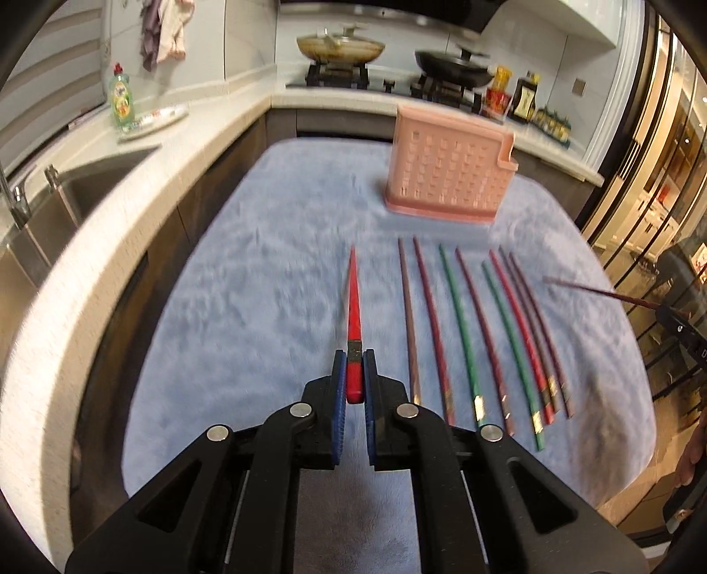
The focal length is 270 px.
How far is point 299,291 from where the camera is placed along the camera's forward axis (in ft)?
0.90

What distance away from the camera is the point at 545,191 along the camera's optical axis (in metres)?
0.53

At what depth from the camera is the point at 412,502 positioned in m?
0.16

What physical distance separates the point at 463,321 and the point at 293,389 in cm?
17.9

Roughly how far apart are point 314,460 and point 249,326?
0.20 m

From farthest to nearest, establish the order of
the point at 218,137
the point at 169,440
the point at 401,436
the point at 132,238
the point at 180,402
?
the point at 218,137, the point at 132,238, the point at 180,402, the point at 169,440, the point at 401,436

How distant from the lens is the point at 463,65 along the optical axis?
0.64 metres

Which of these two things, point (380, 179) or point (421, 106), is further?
point (421, 106)

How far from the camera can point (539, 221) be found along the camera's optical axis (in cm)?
42.1

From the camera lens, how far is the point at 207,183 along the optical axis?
410 mm

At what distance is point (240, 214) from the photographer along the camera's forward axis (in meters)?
0.35

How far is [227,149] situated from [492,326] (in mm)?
537

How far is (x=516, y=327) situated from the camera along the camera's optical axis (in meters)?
0.27

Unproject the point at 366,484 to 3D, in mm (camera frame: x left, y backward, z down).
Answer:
(-10, -166, 150)

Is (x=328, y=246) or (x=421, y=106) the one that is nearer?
(x=328, y=246)

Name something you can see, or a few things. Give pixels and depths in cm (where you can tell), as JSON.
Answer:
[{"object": "pink perforated utensil holder", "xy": [451, 170], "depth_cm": 32.1}, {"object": "dish soap bottle", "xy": [122, 97]}, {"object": "blue cloth", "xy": [265, 265], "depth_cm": 29.1}, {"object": "red chopstick", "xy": [354, 305]}, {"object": "sink", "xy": [72, 194]}]

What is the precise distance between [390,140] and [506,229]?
52.1 cm

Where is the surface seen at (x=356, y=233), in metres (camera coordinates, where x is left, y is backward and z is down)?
(-0.003, -0.339, -0.067)
